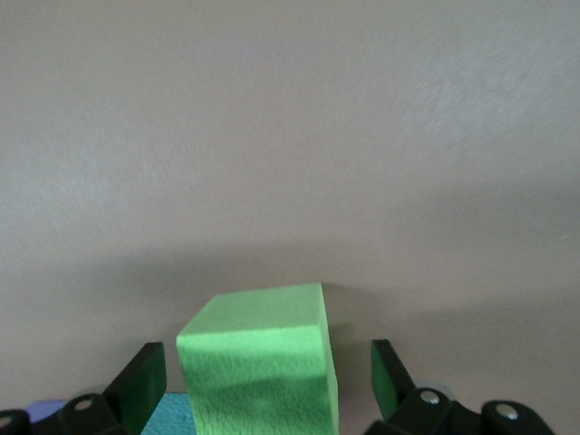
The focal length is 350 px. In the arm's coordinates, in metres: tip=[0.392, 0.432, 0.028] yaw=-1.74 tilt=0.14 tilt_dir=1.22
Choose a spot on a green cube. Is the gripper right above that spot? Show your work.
Green cube: at (258, 362)
Spot straight below the gripper: (269, 346)
Offset right in the picture ≈ 0.003 m
Offset up in the picture ≈ 0.011 m (measured parallel to the ground, though from here the point appears below the landing spot)
Picture right, in the arm's axes = (cos(yaw), sin(yaw)) = (cos(-1.74), sin(-1.74)) = (-0.168, -0.986)
Picture up, in the arm's axes = (-sin(yaw), cos(yaw)) = (0.986, -0.168)
Move = offset right * picture right + offset up * picture up = 0.003 * (-0.168, -0.986) + 0.011 * (0.986, -0.168) = (0.010, -0.005) m
New position = tip + move = (0.392, 0.432) + (0.010, -0.005) = (0.402, 0.427) m
Length of the move = sqrt(0.010^2 + (-0.005)^2) = 0.011 m
Lined up (within 0.02 m)? 0.011 < 0.02, so yes
